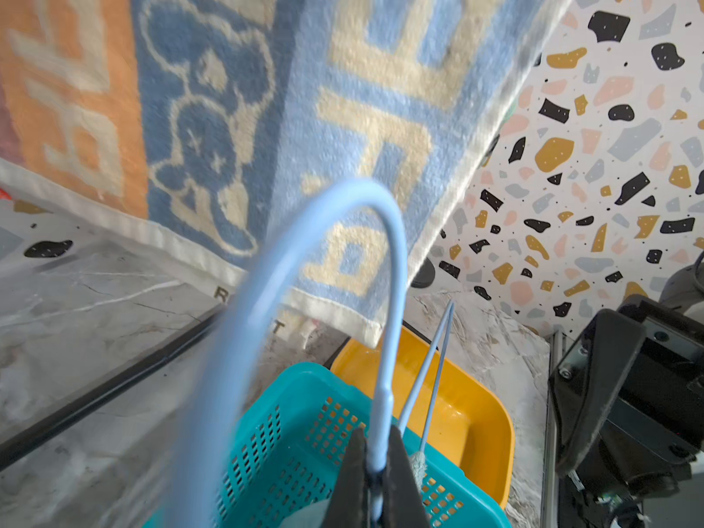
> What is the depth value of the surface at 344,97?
about 11.1 cm
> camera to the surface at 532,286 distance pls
about 65.3 cm
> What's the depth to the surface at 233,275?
about 17.2 cm
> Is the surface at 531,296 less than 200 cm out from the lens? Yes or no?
yes
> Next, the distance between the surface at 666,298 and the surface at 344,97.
about 24.8 cm
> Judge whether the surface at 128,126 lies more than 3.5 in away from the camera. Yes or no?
yes
